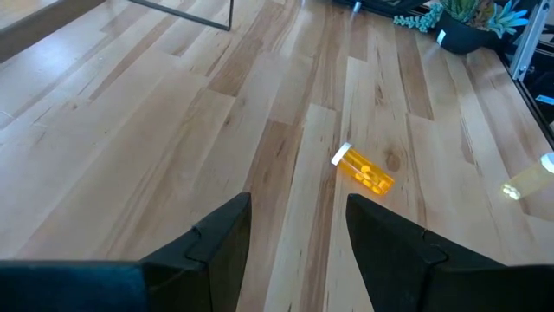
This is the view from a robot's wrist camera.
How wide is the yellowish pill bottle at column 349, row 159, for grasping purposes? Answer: About 2.3 cm
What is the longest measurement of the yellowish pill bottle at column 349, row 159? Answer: About 6.4 cm
